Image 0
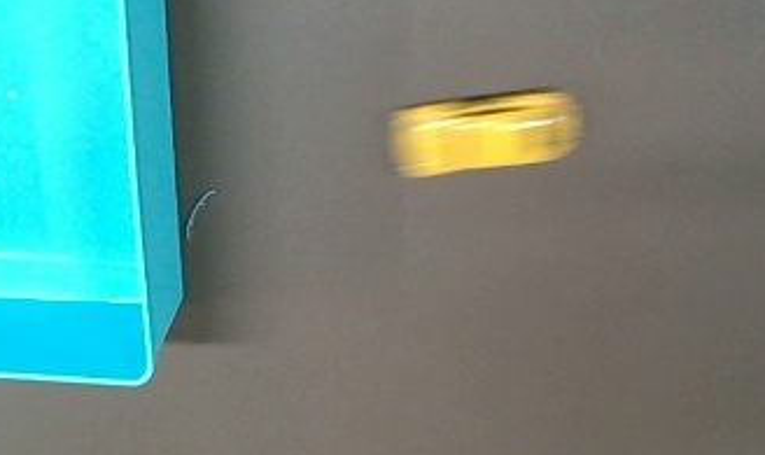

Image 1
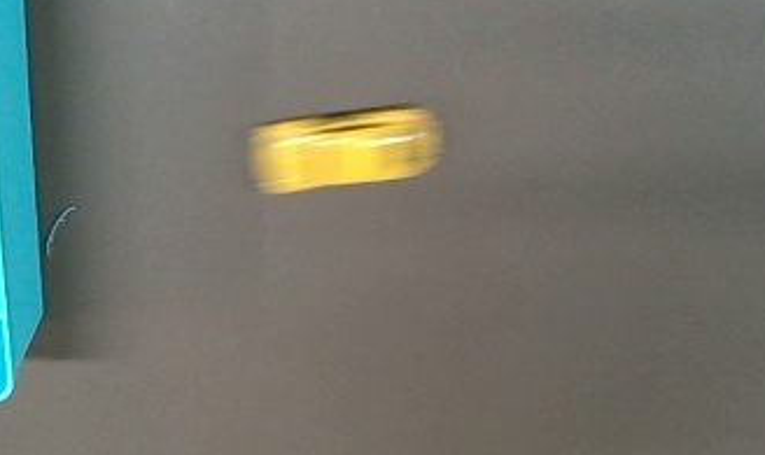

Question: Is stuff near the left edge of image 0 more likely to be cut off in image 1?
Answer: yes

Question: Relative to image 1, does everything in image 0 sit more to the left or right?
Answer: right

